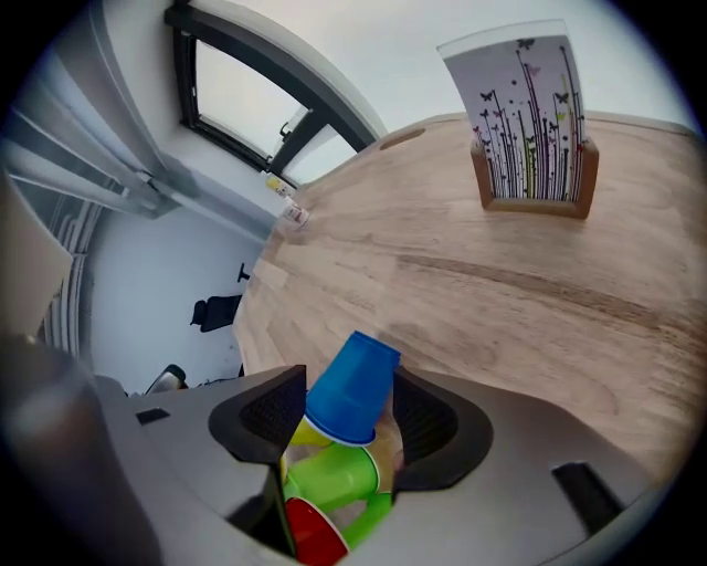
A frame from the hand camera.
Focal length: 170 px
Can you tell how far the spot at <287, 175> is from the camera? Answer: Roughly 44.9 inches from the viewpoint.
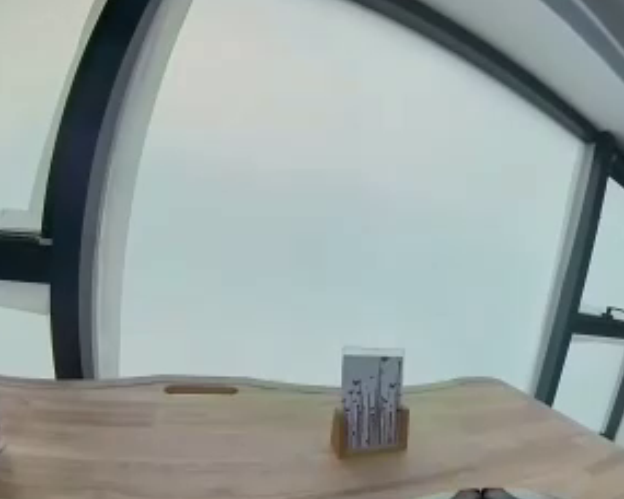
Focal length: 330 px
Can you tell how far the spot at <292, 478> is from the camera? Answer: Roughly 13.5 inches from the viewpoint.
